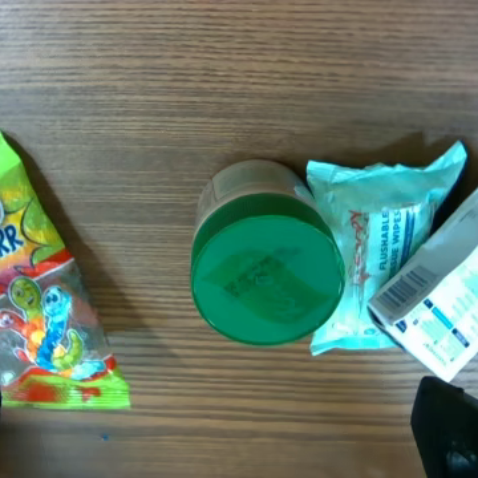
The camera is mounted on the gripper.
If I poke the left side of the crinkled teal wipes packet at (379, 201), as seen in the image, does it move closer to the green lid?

No

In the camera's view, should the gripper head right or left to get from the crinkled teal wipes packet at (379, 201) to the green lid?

Left

